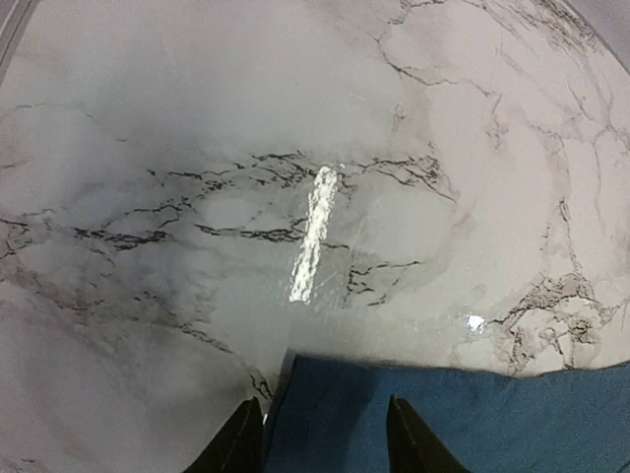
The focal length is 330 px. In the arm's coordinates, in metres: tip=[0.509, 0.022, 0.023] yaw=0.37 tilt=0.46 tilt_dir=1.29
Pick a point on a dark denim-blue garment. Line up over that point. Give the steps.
Dark denim-blue garment: at (554, 423)
Where the gripper would land: (311, 393)
Gap right in the picture ≈ 0.159 m
Gap up in the picture ≈ -0.070 m
Picture right, in the arm's axes = (cos(yaw), sin(yaw)) = (cos(0.37), sin(0.37)) = (0.932, 0.362)
Picture up, in the arm's axes = (-sin(yaw), cos(yaw)) = (-0.362, 0.932)
Move = gap right × picture right + gap up × picture up = 0.159 × (0.932, 0.362) + (-0.070) × (-0.362, 0.932) = (0.174, -0.008) m
Goal = tip + move = (0.509, 0.022) + (0.174, -0.008) = (0.683, 0.014) m
Distance to move = √(0.174² + (-0.008)²) = 0.174 m
Lined up already (within 0.02 m)? 0.174 ≥ 0.02, so no
